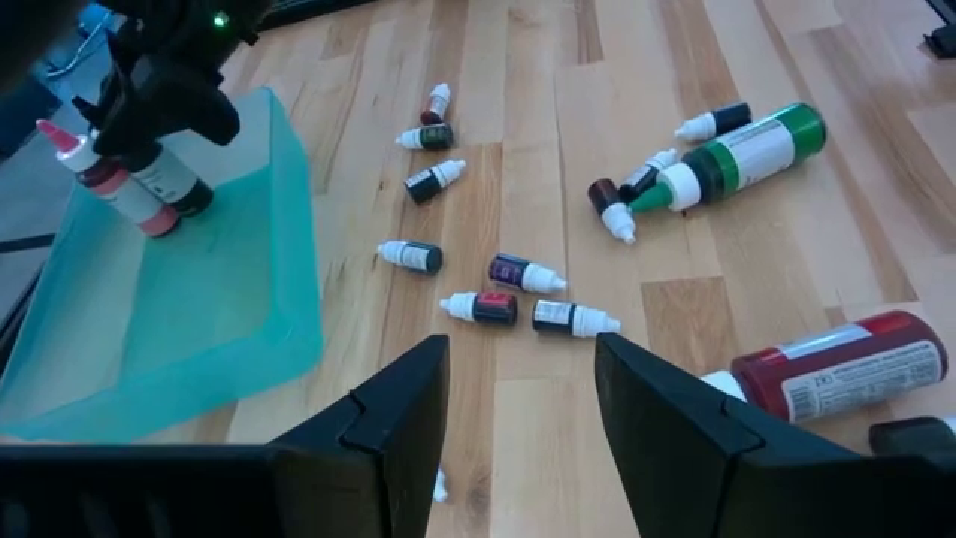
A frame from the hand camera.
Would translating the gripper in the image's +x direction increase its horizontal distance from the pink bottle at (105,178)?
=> yes
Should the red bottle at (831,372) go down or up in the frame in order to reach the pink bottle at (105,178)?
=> up
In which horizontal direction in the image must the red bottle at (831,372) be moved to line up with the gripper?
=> left
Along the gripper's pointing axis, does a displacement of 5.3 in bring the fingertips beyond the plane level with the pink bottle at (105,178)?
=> no
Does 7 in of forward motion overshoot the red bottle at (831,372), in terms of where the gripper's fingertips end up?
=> yes
